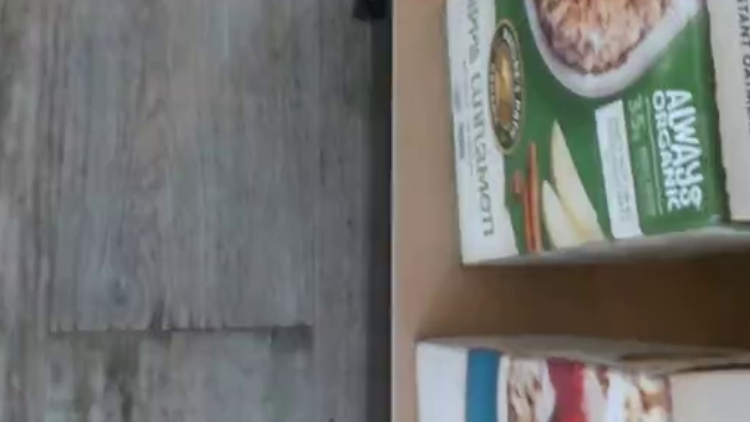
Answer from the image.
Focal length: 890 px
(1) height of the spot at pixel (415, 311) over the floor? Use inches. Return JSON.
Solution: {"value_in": 3.0}
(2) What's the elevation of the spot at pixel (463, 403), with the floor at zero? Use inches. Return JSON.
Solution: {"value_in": 6.0}
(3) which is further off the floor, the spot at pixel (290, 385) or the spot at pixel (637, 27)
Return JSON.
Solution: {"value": "spot at pixel (637, 27)"}
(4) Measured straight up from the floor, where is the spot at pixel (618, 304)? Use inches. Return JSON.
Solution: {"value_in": 3.2}
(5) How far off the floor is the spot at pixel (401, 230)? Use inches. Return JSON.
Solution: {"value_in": 3.0}
